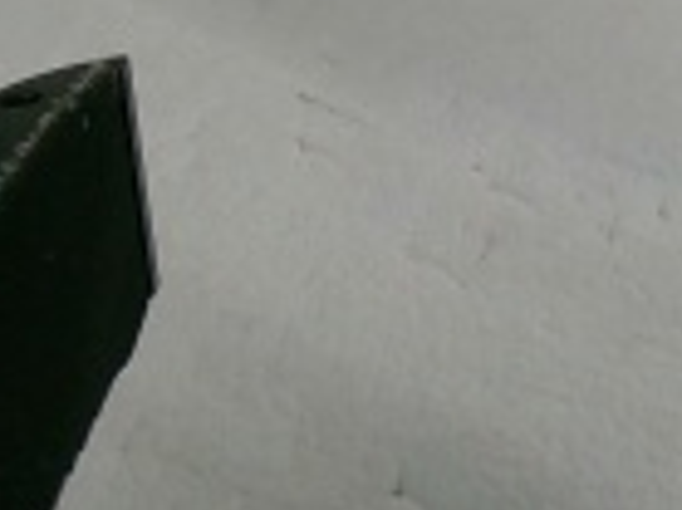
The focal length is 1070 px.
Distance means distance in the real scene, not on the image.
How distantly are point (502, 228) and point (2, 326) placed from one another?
101 millimetres

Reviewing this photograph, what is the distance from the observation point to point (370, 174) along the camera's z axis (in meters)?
0.178

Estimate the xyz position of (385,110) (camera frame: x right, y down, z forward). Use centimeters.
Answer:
(0.8, -2.5, 18.6)

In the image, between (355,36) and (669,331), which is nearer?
(669,331)

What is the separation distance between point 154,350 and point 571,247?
65 mm

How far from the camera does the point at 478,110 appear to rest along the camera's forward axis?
7.30 inches

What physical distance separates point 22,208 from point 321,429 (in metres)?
0.074

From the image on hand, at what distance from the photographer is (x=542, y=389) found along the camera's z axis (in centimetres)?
15.3

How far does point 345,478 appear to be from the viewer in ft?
0.482

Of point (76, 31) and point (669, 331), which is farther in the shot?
point (76, 31)

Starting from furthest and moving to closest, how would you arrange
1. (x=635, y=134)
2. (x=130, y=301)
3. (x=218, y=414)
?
(x=635, y=134)
(x=218, y=414)
(x=130, y=301)

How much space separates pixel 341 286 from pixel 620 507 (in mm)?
53

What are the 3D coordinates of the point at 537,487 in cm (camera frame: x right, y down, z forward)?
(2.7, 3.1, 14.5)

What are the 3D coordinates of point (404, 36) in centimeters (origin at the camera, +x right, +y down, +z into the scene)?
(1.2, -4.1, 19.7)

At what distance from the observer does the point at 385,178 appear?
0.177 m

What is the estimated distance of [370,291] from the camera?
16.4cm

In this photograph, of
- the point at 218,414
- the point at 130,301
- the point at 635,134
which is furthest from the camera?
the point at 635,134

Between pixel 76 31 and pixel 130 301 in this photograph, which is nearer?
pixel 130 301

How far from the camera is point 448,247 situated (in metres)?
0.168

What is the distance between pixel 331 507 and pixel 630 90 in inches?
3.65

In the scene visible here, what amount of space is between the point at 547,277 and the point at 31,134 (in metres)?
0.095

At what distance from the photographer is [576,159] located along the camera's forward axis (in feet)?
0.584

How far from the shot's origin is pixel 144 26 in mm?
200
